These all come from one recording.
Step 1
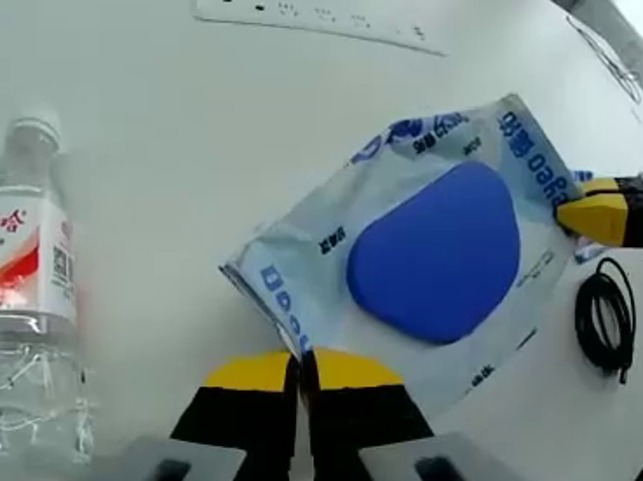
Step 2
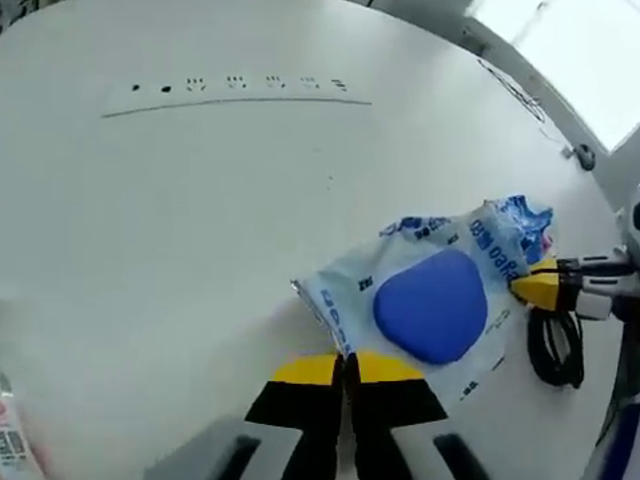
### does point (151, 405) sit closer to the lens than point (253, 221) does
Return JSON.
{"estimate": true}

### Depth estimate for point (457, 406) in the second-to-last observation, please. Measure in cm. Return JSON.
{"estimate_cm": 20.6}

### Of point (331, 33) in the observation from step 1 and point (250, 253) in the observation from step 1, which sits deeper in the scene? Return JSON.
{"estimate": "point (331, 33) in the observation from step 1"}

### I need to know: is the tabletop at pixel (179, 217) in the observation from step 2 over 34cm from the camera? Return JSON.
{"estimate": false}

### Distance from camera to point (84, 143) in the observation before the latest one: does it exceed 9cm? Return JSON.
{"estimate": true}

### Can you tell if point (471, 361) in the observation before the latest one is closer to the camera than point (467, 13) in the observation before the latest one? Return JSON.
{"estimate": true}

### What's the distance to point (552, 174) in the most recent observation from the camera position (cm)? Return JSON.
{"estimate_cm": 49.4}

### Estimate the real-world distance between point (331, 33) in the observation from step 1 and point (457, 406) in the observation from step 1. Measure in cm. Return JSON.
{"estimate_cm": 33.3}

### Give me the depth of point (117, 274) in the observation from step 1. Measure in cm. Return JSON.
{"estimate_cm": 16.8}

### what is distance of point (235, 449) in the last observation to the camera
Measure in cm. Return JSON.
{"estimate_cm": 5.5}

